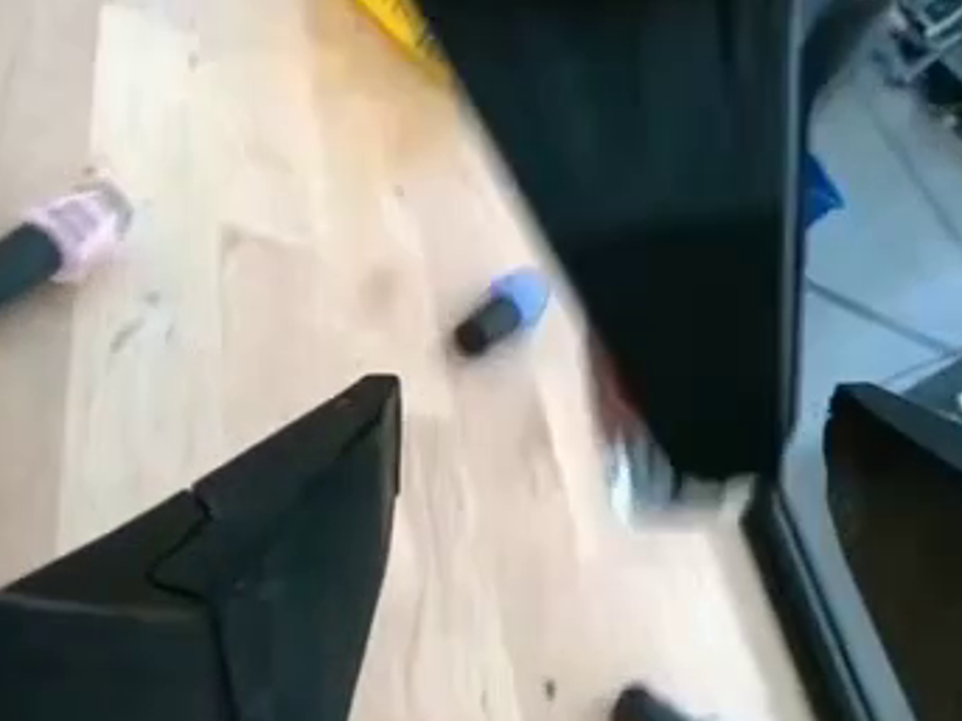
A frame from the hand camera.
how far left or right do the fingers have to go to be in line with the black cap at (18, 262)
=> 5.7 in to the left
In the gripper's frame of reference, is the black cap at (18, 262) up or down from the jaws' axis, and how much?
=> 1.1 in down
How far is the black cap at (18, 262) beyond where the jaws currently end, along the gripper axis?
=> 5.1 in
